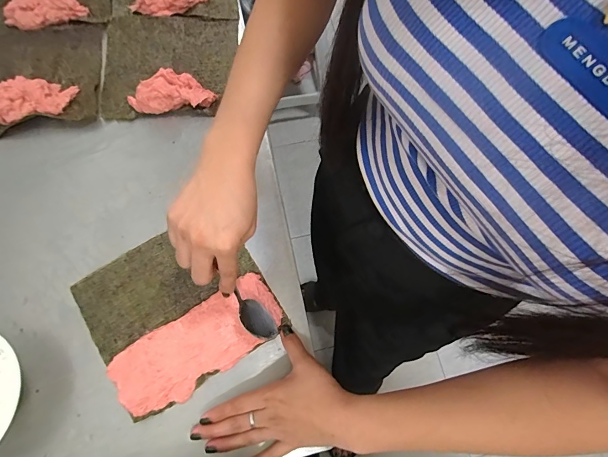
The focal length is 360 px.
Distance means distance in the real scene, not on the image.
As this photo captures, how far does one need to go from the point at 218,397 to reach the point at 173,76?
1.394 ft

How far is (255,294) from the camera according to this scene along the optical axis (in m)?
0.423

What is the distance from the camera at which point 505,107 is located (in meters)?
0.151

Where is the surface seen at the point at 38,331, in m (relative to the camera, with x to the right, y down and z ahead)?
(-0.311, 0.120, 0.419)

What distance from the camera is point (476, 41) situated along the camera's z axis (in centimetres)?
15.1

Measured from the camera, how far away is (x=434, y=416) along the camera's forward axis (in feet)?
0.962

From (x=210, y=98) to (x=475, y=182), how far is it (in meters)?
0.445

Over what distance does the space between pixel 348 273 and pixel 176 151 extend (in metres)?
0.295

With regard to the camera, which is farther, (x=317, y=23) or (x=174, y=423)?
(x=174, y=423)

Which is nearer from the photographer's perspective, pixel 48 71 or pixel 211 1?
pixel 48 71

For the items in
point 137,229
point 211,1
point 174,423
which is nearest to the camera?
point 174,423

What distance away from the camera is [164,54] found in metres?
0.557

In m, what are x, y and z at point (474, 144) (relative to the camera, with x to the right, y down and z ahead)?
(0.079, -0.039, 0.165)

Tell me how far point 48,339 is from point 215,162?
0.996 ft

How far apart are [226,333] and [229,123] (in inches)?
9.09

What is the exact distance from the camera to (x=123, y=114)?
515 mm

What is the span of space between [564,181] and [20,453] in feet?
1.706

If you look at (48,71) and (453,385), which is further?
(48,71)

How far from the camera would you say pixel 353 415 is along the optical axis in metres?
0.317

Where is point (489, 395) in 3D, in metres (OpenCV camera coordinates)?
(0.147, 0.133, 0.284)

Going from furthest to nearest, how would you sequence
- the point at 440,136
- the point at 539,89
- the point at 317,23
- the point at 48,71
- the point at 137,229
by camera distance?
1. the point at 48,71
2. the point at 137,229
3. the point at 317,23
4. the point at 440,136
5. the point at 539,89

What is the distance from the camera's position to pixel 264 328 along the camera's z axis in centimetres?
40.2

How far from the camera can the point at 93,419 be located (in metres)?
0.380
